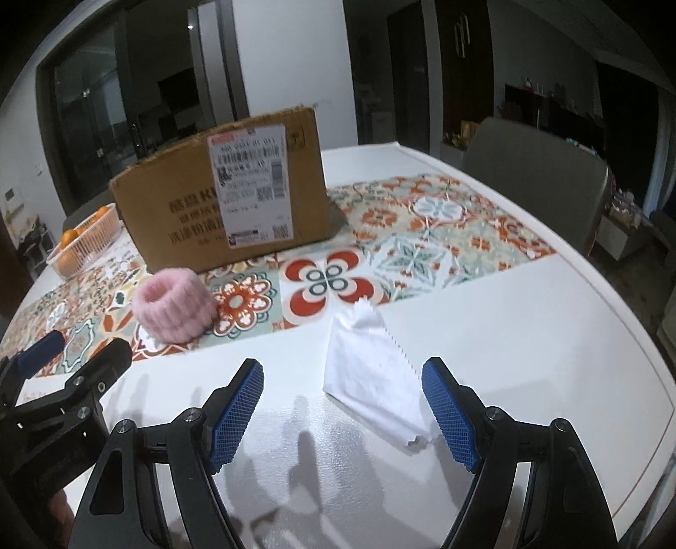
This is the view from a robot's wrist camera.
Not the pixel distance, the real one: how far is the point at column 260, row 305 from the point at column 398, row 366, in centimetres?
about 13 cm
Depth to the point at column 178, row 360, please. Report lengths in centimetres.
about 19 cm
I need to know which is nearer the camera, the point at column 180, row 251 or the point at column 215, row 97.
the point at column 180, row 251
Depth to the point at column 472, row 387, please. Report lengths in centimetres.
about 15 cm
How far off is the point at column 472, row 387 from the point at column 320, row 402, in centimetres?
about 10 cm
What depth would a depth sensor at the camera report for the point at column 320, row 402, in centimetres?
about 16 cm
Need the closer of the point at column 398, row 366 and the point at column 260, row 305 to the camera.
the point at column 398, row 366
